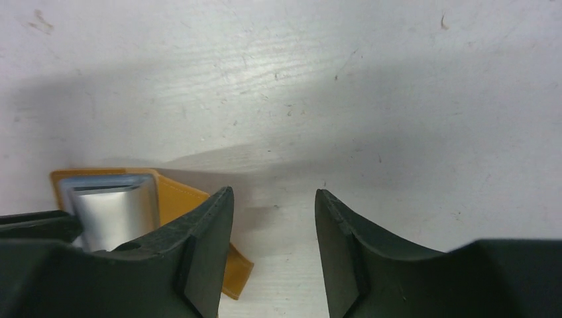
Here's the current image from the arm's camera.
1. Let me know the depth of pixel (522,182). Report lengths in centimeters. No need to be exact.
About 18 centimeters.
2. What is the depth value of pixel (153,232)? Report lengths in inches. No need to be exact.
3 inches from the camera.
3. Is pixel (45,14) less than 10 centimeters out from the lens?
No.
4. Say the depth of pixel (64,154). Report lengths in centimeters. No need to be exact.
Its depth is about 22 centimeters.
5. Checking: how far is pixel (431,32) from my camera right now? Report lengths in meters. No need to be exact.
The depth is 0.16 meters.
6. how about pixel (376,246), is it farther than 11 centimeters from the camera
No.
